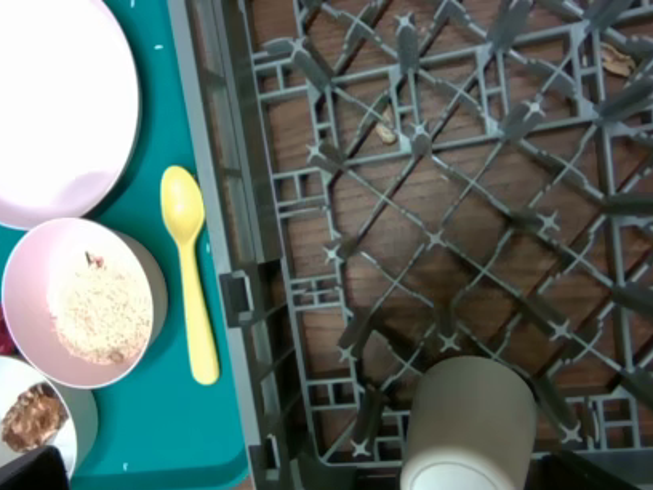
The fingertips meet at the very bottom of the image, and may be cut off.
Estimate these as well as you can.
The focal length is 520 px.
Give the horizontal offset in the image from the fingertips to the teal tray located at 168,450. [cm] Answer: left 10.7
Determine if the end effector, advanced 35 centimetres along its pointing direction, would still be short of the teal tray. Answer: no
my fingertips and the white cup located at 474,407, less than 43 centimetres apart? Answer: yes
Would moving the gripper 20 centimetres in its pointing direction leave it still before the grey rack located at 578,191? Answer: yes
My fingers vs the grey rack: how far apart, left to right (cm)? Answer: right 16.5
